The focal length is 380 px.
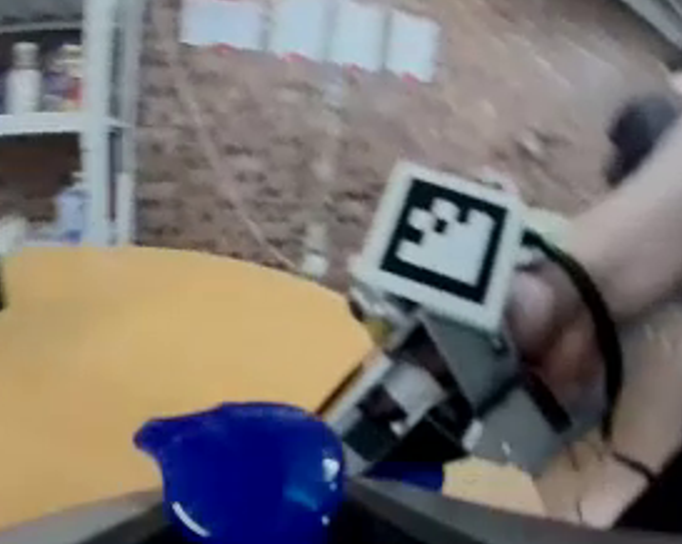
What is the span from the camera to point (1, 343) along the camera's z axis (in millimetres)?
308

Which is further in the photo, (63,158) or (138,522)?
(63,158)

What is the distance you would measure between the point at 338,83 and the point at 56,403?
5.385ft

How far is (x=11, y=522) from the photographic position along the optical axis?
15.0 cm

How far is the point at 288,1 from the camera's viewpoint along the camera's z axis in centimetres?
137.4

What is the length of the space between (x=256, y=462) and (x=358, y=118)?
1.761 meters

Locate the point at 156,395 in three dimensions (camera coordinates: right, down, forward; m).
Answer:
(-0.163, 0.112, 0.300)

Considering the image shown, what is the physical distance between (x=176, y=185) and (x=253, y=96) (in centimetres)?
49.4

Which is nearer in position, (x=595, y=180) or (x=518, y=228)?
(x=518, y=228)

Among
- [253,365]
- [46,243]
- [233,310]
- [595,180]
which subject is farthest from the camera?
[595,180]

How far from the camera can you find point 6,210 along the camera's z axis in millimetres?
1160

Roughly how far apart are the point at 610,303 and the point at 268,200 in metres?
1.565

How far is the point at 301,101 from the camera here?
5.057 feet

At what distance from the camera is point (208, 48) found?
1319 millimetres

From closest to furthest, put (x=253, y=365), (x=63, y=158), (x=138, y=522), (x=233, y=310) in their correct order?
(x=138, y=522) → (x=253, y=365) → (x=233, y=310) → (x=63, y=158)

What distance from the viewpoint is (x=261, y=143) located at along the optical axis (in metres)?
1.537

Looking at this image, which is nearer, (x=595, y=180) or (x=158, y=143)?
(x=158, y=143)

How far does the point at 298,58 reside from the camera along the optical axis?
1476 mm

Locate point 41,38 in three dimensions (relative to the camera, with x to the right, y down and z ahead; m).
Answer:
(-1.082, -0.928, 1.025)

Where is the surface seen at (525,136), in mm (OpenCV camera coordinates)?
(1065, -769, 2072)

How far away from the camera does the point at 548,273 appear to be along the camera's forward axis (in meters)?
0.176

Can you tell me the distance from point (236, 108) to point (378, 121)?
652mm

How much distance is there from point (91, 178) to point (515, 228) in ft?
3.243
